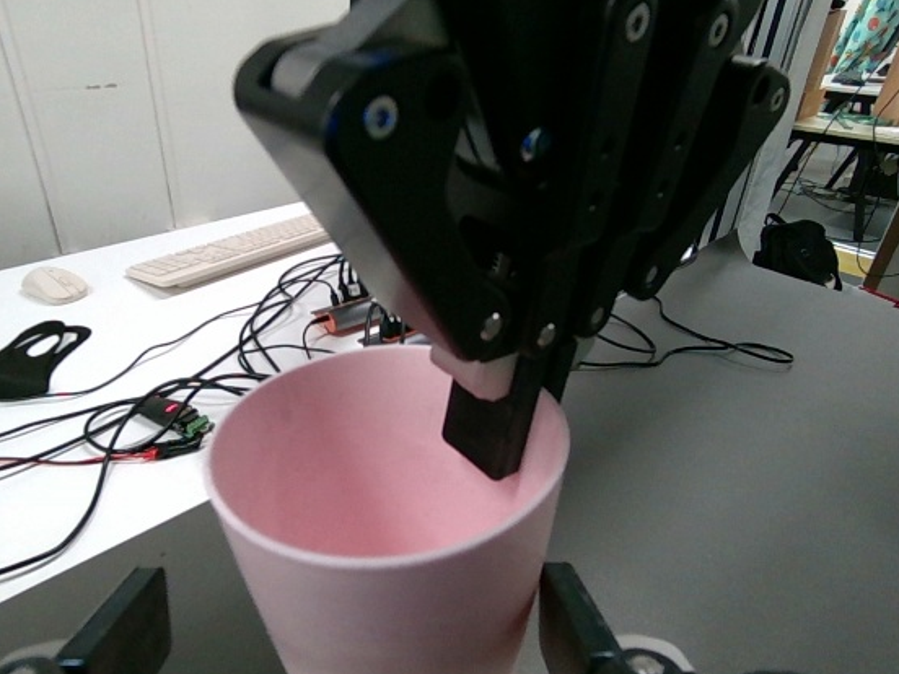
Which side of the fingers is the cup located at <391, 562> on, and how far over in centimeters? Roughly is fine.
Right by 1cm.
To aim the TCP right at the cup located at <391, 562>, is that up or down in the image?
Up.
